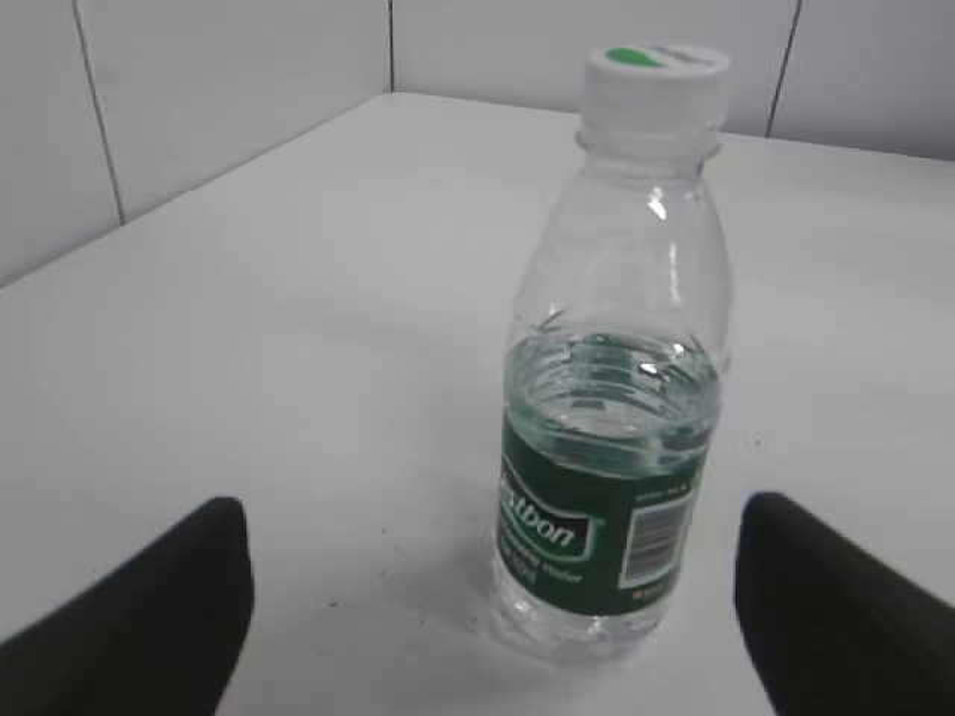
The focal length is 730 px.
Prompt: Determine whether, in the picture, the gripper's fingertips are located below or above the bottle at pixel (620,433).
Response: Below.

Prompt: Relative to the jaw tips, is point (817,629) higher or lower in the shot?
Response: Lower.

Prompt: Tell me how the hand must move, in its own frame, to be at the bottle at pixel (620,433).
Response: 37 mm right / 28 mm down / 89 mm forward.

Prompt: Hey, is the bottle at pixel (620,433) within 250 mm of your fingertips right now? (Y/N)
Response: Y.

